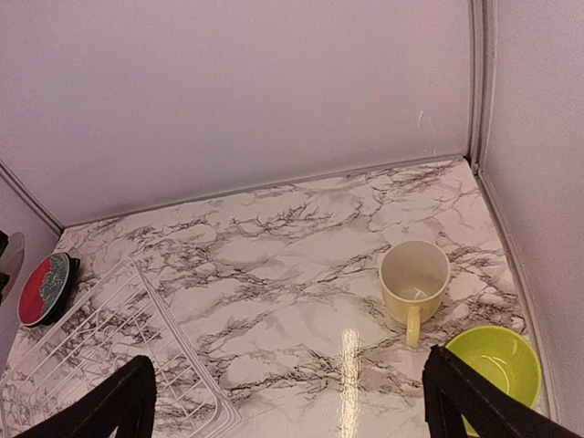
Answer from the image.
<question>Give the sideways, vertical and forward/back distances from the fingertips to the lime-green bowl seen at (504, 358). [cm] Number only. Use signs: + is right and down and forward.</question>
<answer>[+23.0, +15.5, +9.8]</answer>
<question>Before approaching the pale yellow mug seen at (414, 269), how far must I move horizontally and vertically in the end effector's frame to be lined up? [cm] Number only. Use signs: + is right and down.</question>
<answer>[+16.2, +13.0]</answer>
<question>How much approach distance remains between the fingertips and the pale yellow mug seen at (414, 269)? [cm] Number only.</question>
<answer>23.6</answer>
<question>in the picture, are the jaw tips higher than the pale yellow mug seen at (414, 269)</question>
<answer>no</answer>
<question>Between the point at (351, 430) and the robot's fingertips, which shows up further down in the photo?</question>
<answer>the point at (351, 430)</answer>
